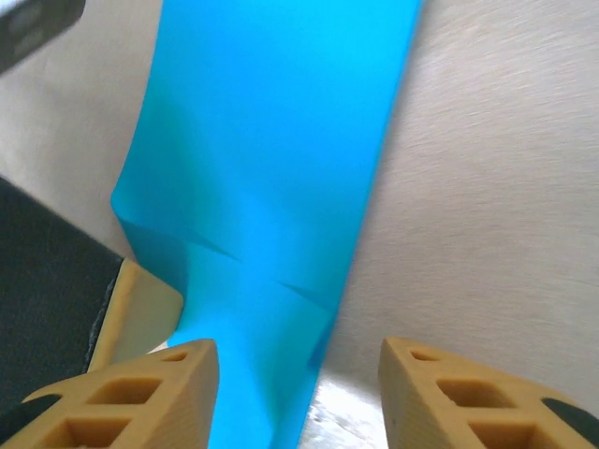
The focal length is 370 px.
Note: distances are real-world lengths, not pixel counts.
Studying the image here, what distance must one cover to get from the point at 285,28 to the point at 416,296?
93 mm

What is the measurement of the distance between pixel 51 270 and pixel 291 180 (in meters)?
0.069

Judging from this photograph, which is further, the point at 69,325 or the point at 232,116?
the point at 232,116

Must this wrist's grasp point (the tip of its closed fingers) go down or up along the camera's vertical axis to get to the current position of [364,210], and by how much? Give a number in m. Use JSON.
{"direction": "up", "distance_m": 0.037}

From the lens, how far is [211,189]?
0.427 ft

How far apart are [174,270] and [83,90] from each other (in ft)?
0.296

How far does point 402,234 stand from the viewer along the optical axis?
0.104 m

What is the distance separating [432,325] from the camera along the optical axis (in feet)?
0.332

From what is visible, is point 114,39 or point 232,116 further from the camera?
point 114,39

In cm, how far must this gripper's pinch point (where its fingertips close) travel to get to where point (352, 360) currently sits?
2.4

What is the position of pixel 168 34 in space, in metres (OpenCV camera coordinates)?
(-0.049, -0.071, 0.139)

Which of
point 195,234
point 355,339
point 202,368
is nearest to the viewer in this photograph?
point 202,368

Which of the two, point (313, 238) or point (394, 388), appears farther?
point (313, 238)

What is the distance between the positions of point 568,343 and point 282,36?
0.389ft

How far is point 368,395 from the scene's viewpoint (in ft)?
0.354

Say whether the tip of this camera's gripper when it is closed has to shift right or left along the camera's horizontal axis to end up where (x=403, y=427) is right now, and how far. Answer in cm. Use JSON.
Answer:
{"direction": "right", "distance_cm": 2.2}

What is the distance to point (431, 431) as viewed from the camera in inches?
2.39

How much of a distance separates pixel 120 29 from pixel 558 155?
0.528ft

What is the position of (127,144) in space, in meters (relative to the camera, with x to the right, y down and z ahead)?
(-0.068, -0.031, 0.146)

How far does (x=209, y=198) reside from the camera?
0.131 meters

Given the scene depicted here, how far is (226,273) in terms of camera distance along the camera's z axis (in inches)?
5.00

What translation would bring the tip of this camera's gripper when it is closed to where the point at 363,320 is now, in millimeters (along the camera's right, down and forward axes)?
(19, -5, 15)

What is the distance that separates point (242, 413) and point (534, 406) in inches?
3.60

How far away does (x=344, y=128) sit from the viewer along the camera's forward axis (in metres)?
0.111

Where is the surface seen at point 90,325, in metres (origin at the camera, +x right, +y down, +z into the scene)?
(-0.054, 0.027, 0.095)

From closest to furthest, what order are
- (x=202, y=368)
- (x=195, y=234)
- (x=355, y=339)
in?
1. (x=202, y=368)
2. (x=355, y=339)
3. (x=195, y=234)

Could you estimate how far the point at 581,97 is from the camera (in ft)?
0.289
